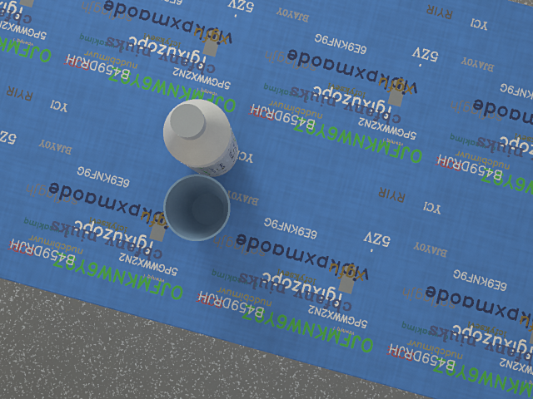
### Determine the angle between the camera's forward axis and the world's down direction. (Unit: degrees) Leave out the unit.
3

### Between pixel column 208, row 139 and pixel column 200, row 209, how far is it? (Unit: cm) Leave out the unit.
15

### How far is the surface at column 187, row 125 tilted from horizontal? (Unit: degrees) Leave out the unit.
0

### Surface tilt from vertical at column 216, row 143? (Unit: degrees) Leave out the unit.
33

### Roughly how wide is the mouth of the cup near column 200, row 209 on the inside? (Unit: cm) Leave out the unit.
7

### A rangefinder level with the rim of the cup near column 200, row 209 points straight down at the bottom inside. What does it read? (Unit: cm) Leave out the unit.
8

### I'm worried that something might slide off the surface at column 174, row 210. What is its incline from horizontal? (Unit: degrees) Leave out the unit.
81

